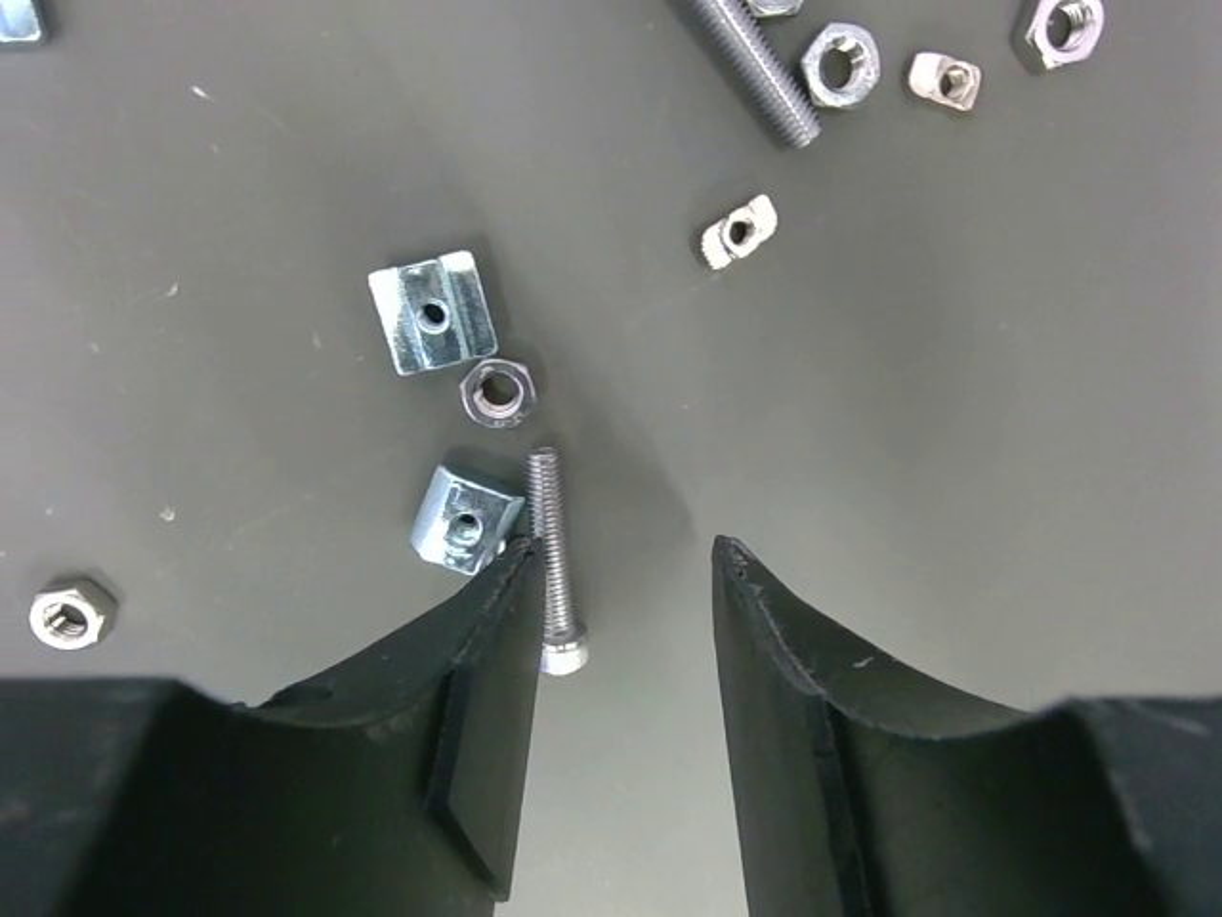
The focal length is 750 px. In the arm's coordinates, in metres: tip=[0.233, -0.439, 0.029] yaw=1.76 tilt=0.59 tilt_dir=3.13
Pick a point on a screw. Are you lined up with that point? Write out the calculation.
Screw: at (554, 564)
Going straight down, the gripper lands at: (618, 532)
Offset right in the picture ≈ -0.014 m
Offset up in the picture ≈ -0.005 m
Picture right, in the arm's axes = (cos(yaw), sin(yaw)) = (cos(1.76), sin(1.76)) = (-0.188, 0.982)
Picture up, in the arm's axes = (-sin(yaw), cos(yaw)) = (-0.982, -0.188)
Move = offset right * picture right + offset up * picture up = -0.014 * (-0.188, 0.982) + (-0.005) * (-0.982, -0.188) = (0.008, -0.013) m
Target = tip + move = (0.233, -0.439) + (0.008, -0.013) = (0.241, -0.452) m
Distance to move = sqrt(0.008^2 + (-0.013)^2) = 0.015 m
Lined up (within 0.02 m)? 0.015 < 0.02, so yes
